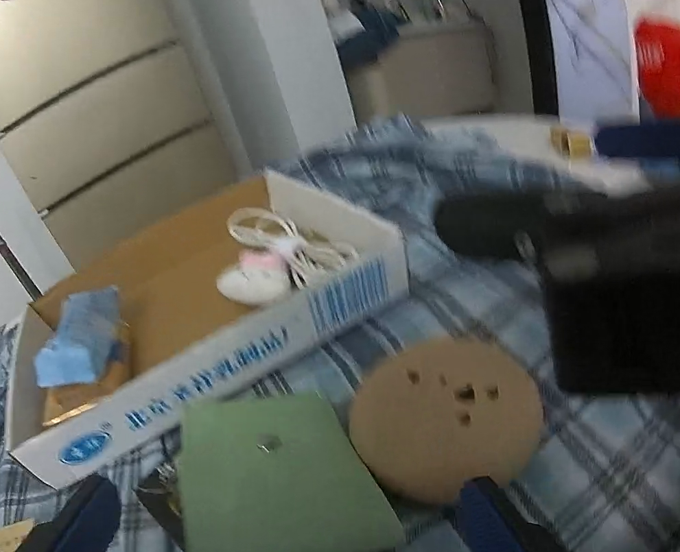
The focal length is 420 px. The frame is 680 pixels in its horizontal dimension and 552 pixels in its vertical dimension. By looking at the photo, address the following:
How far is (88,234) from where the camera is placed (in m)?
0.957

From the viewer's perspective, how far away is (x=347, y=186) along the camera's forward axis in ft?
1.271

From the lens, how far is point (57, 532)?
6.2 centimetres

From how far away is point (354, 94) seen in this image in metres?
1.444

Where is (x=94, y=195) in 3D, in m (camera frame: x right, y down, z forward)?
(-0.610, -0.234, 0.934)

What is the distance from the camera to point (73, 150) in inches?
33.90

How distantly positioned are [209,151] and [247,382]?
100.4 centimetres

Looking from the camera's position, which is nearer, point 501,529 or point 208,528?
point 501,529

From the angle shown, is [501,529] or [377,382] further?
[377,382]

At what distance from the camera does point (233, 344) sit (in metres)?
0.194

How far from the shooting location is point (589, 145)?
36.7 cm

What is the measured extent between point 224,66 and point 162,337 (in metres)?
1.447

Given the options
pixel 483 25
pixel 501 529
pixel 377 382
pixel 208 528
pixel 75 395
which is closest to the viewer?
pixel 501 529

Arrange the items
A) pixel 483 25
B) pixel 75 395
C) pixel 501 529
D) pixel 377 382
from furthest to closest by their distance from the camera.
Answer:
pixel 483 25 → pixel 75 395 → pixel 377 382 → pixel 501 529

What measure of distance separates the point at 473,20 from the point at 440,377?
185.6 centimetres

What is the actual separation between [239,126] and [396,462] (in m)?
1.663

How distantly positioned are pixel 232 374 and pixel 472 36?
1.798 metres

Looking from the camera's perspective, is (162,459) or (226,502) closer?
(226,502)

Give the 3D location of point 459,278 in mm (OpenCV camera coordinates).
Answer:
(73, -1, 251)

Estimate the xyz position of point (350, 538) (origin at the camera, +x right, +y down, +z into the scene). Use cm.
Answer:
(0.5, 8.0, 11.2)

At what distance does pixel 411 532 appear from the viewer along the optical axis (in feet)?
0.436

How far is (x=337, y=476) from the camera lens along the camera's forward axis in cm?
13.7

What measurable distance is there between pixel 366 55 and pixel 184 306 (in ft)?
4.230
